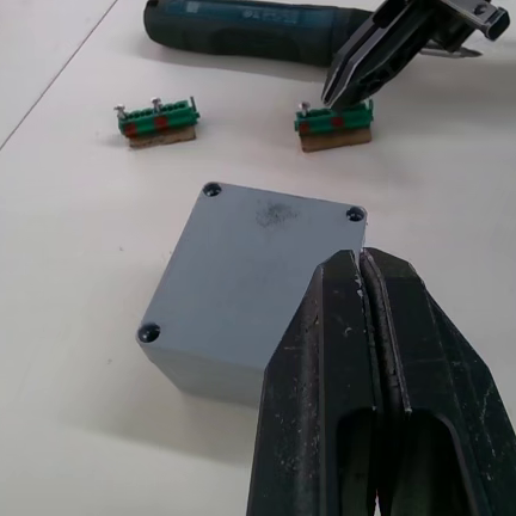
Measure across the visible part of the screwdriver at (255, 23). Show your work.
Physical size ≈ 3.6 cm
Edge pixels: (253, 57), (258, 1)
Size in the image = √((258 - 253)² + (57 - 1)²) = 56 px
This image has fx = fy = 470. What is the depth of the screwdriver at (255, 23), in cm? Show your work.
Distance from the camera = focal length · physical size / size in the image = 470 · 3.6 / 56 = 30.2 cm
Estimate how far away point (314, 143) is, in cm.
29.0
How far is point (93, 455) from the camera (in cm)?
19.2
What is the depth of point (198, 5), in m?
0.316
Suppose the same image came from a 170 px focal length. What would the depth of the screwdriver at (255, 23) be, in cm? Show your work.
Distance from the camera = focal length · physical size / size in the image = 170 · 3.6 / 56 = 10.9 cm
